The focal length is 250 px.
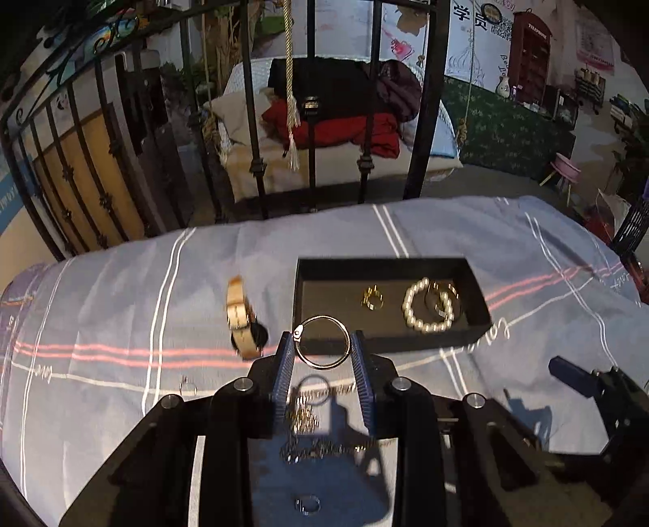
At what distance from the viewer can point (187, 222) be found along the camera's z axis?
1.152 m

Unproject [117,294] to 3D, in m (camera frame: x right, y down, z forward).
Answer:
(-0.285, 0.028, 0.257)

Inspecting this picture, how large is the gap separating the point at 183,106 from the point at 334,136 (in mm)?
1257

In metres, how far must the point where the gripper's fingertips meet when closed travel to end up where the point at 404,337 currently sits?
0.103

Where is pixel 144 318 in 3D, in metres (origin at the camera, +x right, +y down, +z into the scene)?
(-0.216, 0.053, 0.239)

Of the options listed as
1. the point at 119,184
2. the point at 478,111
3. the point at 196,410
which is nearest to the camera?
the point at 196,410

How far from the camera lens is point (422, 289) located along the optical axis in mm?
278

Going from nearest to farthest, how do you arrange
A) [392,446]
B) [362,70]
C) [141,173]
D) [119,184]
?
[392,446], [119,184], [141,173], [362,70]

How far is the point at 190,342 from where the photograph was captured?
0.753ft

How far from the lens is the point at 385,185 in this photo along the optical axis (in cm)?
128.7

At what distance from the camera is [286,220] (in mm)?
360

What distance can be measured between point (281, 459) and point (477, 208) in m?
0.463

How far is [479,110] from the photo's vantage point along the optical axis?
53.88 inches

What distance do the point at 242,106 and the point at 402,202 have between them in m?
0.992

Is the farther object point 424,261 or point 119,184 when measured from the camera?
point 119,184

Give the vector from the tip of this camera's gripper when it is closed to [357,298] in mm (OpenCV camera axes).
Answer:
(37, -7, 144)

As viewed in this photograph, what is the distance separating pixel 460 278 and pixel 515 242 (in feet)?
0.583

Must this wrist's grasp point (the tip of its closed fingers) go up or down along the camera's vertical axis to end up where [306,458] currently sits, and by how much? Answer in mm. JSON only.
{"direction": "down", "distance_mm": 120}

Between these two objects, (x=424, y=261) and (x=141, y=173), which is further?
(x=141, y=173)

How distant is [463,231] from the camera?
0.336m

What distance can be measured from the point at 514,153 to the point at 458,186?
99.2 cm

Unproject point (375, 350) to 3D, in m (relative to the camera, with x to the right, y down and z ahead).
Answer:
(0.048, 0.072, 0.223)

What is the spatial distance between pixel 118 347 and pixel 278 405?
0.269 meters

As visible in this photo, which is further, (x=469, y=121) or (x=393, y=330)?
(x=469, y=121)

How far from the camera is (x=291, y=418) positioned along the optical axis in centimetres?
19.2

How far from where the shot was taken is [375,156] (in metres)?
0.912

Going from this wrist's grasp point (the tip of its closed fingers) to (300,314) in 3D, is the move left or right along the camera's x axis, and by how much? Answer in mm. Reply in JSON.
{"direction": "left", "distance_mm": 24}
